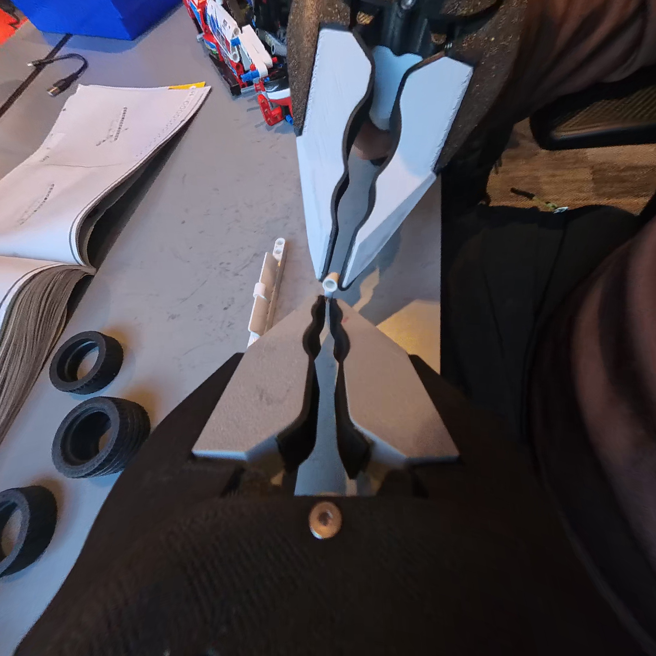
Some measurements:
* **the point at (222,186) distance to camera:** 24.9 centimetres
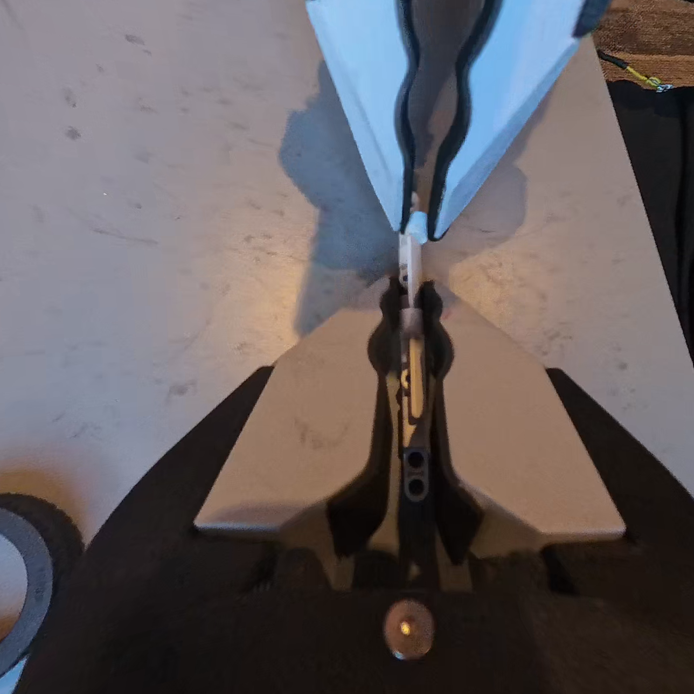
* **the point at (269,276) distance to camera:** 15.2 centimetres
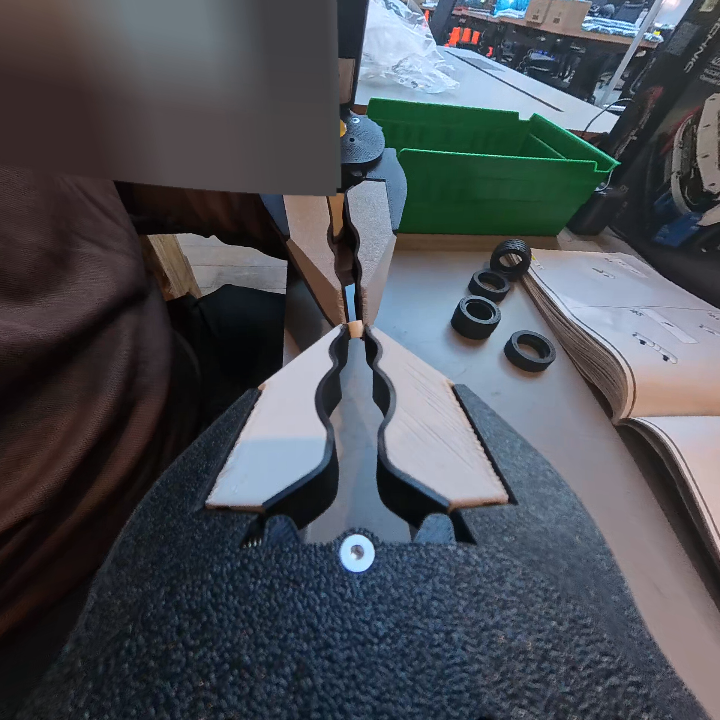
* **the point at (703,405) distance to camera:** 25.2 centimetres
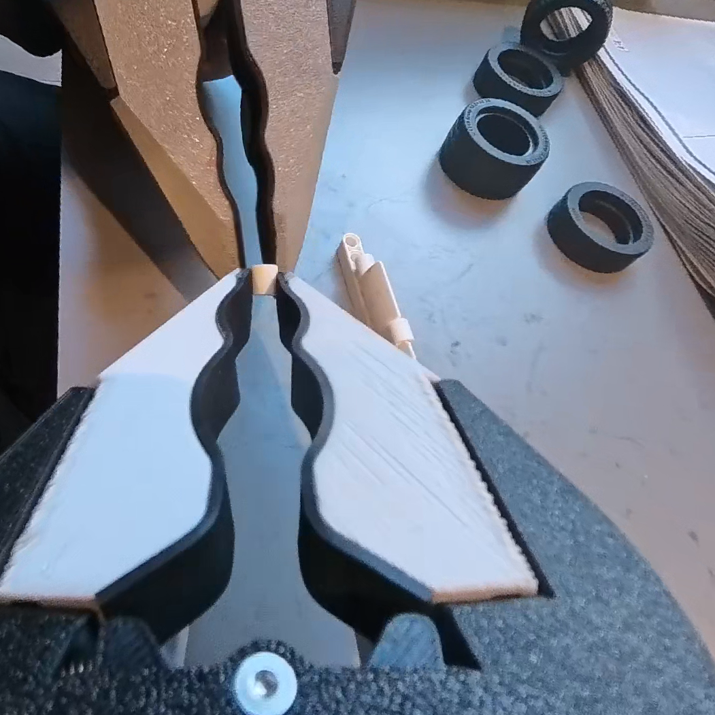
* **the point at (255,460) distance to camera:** 17.4 centimetres
